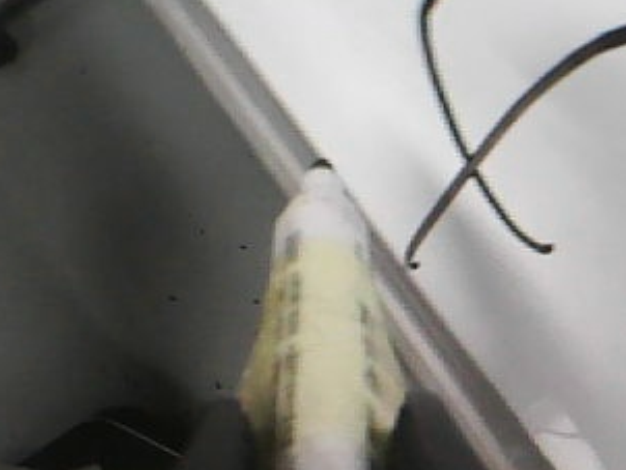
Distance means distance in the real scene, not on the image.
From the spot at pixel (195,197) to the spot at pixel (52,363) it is 0.25 m.
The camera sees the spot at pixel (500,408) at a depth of 0.24 m.
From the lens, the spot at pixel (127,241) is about 1.20 m away.
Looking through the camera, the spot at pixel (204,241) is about 1.17 m away.
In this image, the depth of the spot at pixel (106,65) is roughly 1.26 m.
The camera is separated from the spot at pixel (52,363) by 1.17 m.
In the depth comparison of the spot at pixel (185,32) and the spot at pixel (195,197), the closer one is the spot at pixel (185,32).
